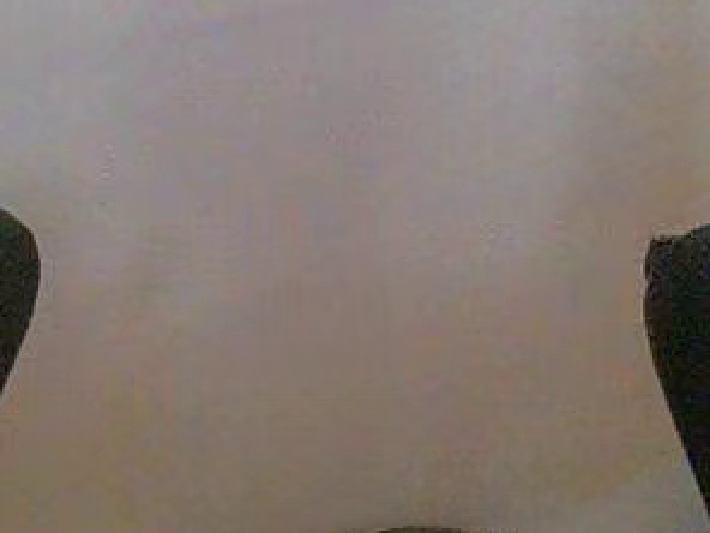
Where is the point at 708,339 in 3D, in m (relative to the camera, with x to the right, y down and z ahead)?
(0.032, 0.007, 0.095)

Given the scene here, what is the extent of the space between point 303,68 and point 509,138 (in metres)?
0.124

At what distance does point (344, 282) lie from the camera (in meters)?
0.575

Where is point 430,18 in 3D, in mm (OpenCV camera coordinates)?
(37, -121, 474)

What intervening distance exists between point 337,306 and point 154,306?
10.7 centimetres

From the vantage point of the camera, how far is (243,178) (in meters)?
0.511

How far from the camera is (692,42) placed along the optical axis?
0.519 metres

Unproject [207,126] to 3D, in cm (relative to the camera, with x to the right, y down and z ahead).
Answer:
(-7.4, -7.0, 48.5)

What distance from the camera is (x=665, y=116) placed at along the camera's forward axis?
1.793 feet

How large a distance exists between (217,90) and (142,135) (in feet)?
0.145

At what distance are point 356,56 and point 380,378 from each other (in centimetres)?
23.7

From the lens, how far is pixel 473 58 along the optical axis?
0.495 metres

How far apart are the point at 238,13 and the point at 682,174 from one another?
0.278 m

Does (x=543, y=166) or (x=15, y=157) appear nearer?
(x=15, y=157)

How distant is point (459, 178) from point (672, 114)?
0.121m

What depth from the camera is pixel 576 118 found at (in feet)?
1.748

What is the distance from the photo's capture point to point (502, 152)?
536mm

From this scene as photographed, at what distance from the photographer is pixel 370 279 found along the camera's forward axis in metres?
0.578

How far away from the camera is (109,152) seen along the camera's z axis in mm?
481
